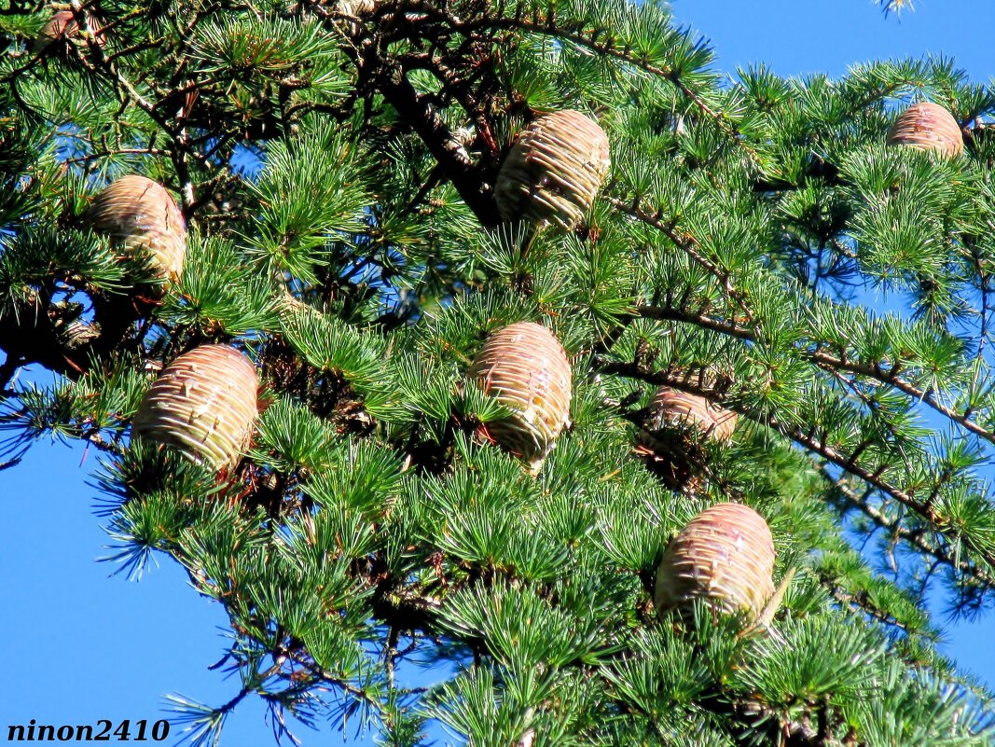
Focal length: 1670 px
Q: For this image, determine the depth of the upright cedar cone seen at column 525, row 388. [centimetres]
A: Roughly 92.5 centimetres.
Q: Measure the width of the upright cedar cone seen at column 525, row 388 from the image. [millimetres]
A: Probably around 47 millimetres.
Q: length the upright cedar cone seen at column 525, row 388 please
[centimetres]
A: Best guess, 8.2 centimetres.
